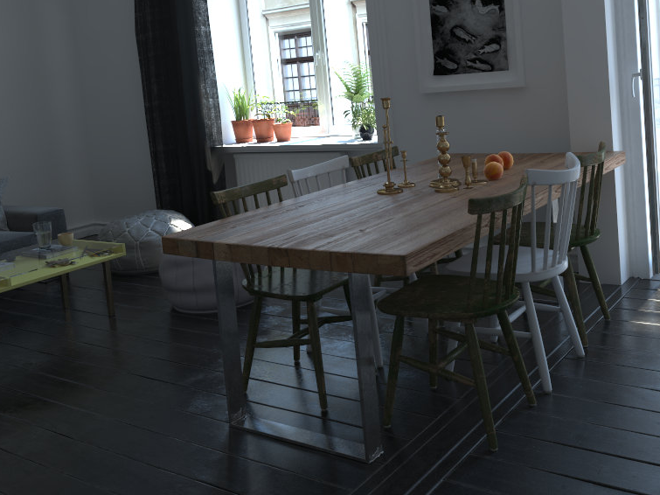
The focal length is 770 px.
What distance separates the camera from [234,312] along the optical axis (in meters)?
2.89

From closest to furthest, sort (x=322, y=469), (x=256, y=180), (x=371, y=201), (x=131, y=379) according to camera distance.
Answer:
1. (x=322, y=469)
2. (x=371, y=201)
3. (x=131, y=379)
4. (x=256, y=180)

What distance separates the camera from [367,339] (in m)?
2.52

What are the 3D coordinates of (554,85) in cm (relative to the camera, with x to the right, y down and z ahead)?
(126, -91, 423)

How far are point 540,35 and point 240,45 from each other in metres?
2.76

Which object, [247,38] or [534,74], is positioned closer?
[534,74]

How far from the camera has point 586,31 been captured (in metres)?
3.86

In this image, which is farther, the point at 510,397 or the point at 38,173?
the point at 38,173

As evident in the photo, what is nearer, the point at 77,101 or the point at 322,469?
the point at 322,469

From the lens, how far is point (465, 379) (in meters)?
2.60

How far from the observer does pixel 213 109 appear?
564 cm

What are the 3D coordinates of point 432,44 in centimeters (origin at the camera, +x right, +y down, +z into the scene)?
(63, -124, 461)

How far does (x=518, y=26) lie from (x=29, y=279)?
2.94 m

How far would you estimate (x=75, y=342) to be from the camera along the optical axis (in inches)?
160

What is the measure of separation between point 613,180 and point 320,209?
1.78 meters

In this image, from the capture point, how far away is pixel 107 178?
677 cm

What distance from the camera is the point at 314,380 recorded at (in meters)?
3.27

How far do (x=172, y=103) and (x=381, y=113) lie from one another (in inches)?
72.7

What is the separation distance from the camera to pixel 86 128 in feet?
22.3

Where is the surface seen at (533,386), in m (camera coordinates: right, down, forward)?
(0.77, 0.52, 3.00)

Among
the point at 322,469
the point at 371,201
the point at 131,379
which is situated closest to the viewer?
the point at 322,469

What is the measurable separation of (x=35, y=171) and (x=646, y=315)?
16.3 feet

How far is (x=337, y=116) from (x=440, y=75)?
128cm
